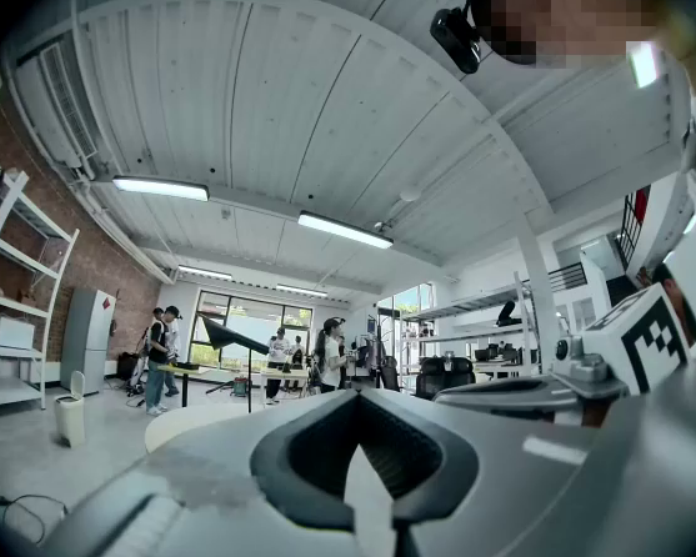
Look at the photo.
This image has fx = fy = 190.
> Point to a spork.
no spork in view
